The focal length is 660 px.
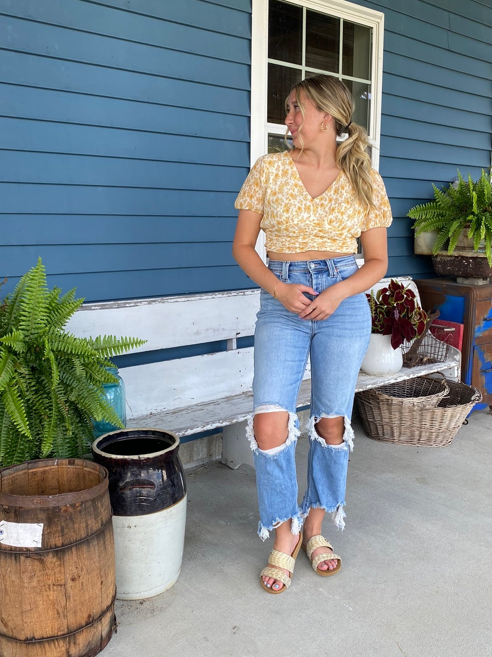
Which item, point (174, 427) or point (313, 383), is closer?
point (313, 383)

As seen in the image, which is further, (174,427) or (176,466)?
(174,427)

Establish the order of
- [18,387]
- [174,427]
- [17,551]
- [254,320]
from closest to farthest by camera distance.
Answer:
[17,551] < [18,387] < [174,427] < [254,320]

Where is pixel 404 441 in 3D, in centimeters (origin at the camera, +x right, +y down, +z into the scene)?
(90, 64, 372)

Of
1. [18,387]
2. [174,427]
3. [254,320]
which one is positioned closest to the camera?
[18,387]

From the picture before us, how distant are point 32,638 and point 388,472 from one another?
1.98m

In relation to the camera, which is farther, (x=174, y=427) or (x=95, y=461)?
(x=174, y=427)

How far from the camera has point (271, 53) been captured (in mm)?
3585

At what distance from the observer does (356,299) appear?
2184mm

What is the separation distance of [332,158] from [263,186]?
26 cm

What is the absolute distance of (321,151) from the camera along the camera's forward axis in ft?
7.13

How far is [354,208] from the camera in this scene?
2.16m

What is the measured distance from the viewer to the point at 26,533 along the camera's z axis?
68.7 inches

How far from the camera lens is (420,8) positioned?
14.3ft

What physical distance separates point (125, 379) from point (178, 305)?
50 cm

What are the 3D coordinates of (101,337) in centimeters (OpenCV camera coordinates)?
(-54, 3, 249)

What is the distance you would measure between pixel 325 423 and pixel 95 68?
184 cm

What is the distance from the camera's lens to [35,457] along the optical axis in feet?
7.06

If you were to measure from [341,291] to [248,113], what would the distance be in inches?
68.1

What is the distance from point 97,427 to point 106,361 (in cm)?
27

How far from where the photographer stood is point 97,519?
1.84m

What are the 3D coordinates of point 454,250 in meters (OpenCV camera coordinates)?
(1.42, -0.53, 4.40)

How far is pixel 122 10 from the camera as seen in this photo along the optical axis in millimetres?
2897
